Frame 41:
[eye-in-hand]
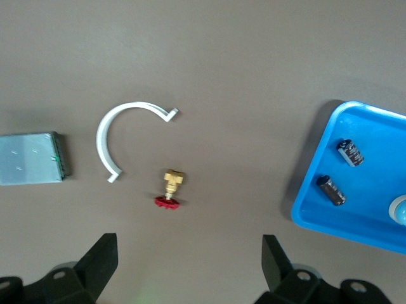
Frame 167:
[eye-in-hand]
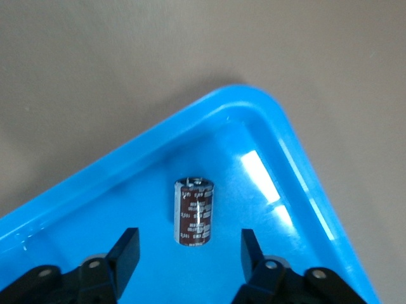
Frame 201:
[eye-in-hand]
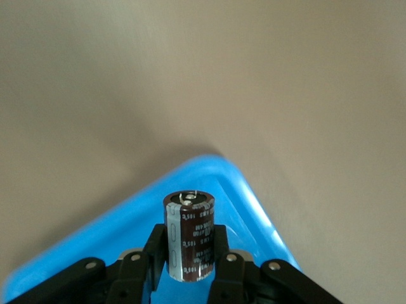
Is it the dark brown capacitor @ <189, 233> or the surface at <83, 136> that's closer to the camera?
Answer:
the dark brown capacitor @ <189, 233>
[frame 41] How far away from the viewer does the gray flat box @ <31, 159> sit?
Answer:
47.2 centimeters
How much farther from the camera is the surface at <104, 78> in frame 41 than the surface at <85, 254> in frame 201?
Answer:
20.1 centimeters
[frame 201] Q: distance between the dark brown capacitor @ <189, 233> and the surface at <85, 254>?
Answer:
18.6 centimeters
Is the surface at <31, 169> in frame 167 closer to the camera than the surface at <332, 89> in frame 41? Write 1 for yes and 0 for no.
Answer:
1
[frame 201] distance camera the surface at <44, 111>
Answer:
24.5 centimeters
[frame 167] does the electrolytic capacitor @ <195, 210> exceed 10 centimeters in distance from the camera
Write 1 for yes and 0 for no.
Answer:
1
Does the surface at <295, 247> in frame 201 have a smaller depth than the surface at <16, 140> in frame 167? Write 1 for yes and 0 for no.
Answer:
0
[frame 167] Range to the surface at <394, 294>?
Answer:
23.6 centimeters
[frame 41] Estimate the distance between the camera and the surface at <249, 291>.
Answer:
58.6 centimeters
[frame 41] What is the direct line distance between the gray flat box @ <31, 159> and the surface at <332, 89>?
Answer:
59.0 centimeters
